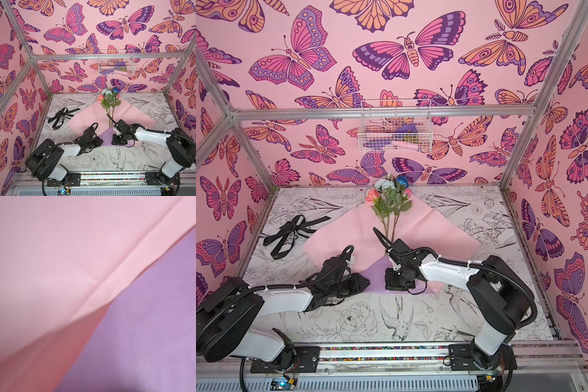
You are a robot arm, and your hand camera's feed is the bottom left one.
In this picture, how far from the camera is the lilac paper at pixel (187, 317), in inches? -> 4.0 in
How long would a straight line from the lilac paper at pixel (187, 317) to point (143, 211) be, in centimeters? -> 5.3 cm
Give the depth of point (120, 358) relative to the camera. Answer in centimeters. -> 8.9 cm
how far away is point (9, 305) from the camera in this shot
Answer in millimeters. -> 73 mm
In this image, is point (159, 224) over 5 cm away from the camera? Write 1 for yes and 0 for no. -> 1
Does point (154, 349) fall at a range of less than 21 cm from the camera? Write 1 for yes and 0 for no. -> 1
